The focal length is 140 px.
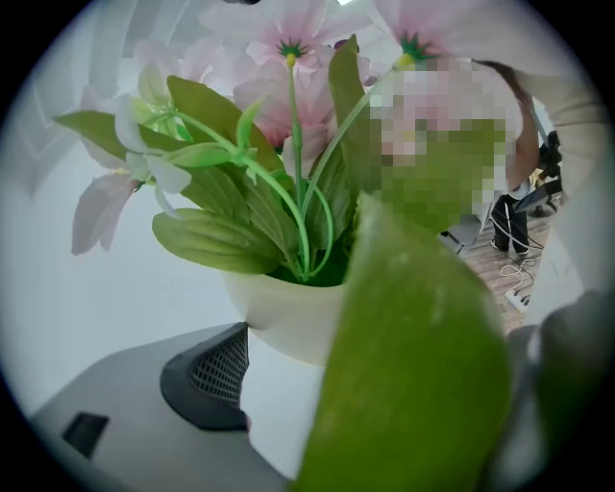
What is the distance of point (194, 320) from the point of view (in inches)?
8.68

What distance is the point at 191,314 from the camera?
22.0 cm

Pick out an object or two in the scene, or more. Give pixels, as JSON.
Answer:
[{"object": "white pot", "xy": [287, 312]}, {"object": "big leaf", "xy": [412, 384]}]
